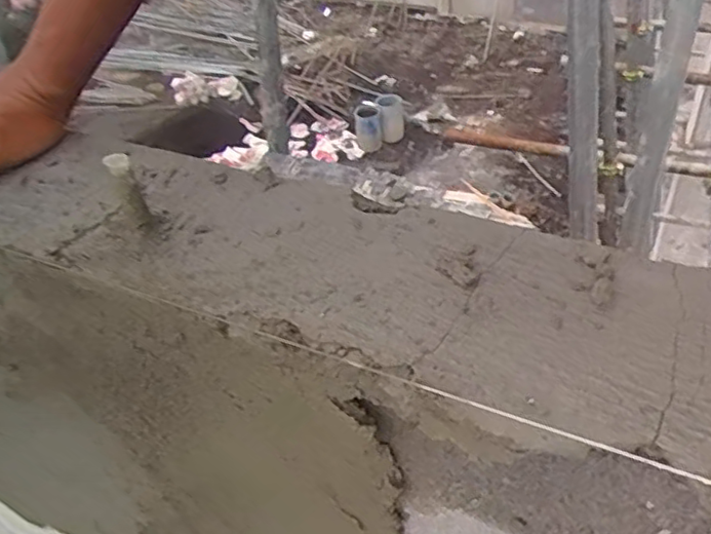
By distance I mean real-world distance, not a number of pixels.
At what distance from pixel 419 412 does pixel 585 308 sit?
0.086m

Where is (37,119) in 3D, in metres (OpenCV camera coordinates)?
(-0.192, -0.089, 0.408)

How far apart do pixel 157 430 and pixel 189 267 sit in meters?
0.124

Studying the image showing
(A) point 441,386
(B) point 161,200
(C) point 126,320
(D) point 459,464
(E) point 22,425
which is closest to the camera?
(A) point 441,386

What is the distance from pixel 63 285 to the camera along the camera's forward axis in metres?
0.349

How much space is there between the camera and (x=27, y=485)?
64.8cm

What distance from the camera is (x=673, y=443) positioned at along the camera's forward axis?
247 mm

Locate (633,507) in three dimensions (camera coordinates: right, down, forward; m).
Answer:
(0.113, 0.098, 0.275)

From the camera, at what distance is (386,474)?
330mm

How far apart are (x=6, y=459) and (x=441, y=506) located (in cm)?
46.2

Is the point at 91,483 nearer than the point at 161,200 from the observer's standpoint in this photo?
No

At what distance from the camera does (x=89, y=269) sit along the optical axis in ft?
1.112

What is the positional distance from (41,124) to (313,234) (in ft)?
0.638

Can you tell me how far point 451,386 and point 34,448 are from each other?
0.427 metres

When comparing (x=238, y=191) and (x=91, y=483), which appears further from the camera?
(x=91, y=483)

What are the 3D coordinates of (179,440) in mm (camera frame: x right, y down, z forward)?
(-105, 103, 403)

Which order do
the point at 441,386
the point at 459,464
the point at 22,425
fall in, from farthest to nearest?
1. the point at 22,425
2. the point at 459,464
3. the point at 441,386

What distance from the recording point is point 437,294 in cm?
30.9

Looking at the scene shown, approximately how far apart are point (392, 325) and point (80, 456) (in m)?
0.336

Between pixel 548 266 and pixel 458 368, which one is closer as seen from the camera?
pixel 458 368

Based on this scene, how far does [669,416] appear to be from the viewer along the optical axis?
0.831 feet

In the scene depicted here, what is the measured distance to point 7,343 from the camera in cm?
42.8

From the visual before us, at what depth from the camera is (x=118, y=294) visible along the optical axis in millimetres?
332
